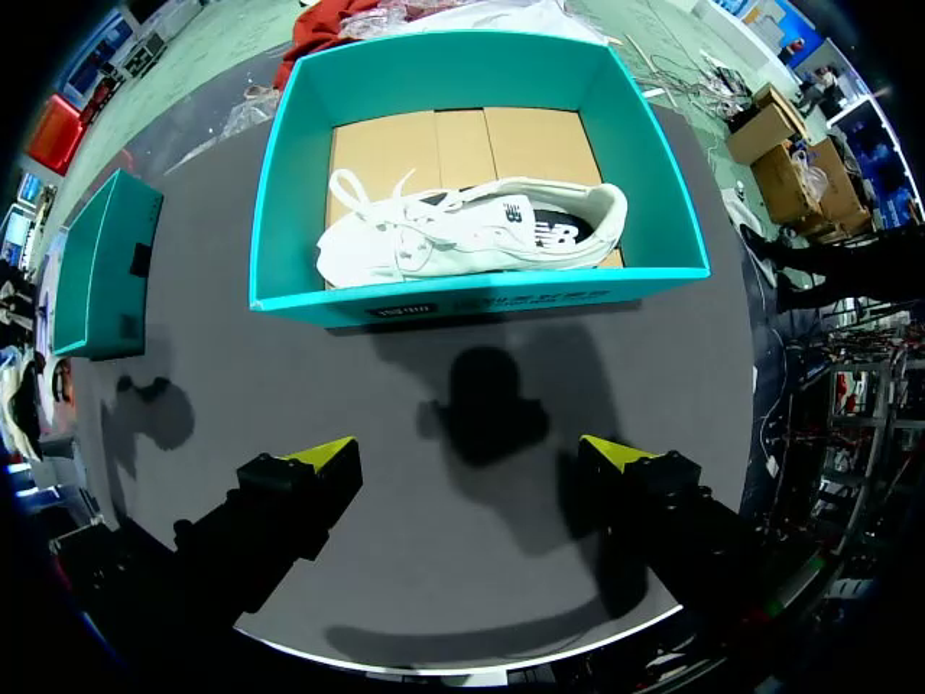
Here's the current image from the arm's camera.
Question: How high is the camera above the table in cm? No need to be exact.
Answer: About 32 cm

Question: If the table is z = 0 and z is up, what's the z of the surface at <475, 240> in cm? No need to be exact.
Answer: About 11 cm

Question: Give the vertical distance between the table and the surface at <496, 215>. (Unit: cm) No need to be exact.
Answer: About 10 cm

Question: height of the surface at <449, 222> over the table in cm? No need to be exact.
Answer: About 11 cm

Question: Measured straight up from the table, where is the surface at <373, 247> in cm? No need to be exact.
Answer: About 7 cm

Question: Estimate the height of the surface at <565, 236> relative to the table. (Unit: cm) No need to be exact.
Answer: About 5 cm

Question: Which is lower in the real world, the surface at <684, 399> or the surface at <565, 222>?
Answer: The surface at <684, 399>

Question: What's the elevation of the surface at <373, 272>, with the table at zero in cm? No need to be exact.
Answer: About 6 cm

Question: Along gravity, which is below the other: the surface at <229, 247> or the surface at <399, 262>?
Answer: The surface at <229, 247>

